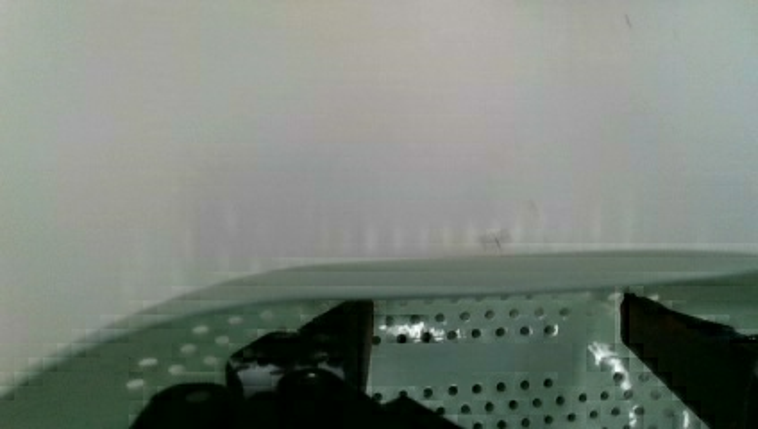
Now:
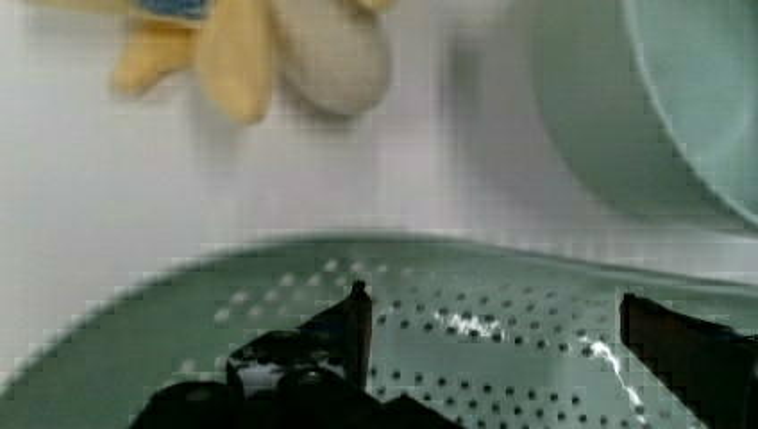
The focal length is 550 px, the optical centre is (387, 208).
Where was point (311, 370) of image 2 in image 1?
on the gripper
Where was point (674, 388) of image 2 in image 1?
on the gripper
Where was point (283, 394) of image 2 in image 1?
on the gripper
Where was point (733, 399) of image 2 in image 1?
on the gripper
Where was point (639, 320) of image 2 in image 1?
on the gripper
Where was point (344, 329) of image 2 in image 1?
on the gripper
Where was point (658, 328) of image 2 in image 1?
on the gripper
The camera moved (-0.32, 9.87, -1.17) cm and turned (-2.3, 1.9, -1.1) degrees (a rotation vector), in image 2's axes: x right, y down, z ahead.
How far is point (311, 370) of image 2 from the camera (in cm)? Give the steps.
In image 1: it moves with the camera, so can't triangulate
Estimated depth ≈ 10.5 cm
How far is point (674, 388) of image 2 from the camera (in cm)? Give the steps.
In image 1: it moves with the camera, so can't triangulate
Estimated depth ≈ 14.4 cm
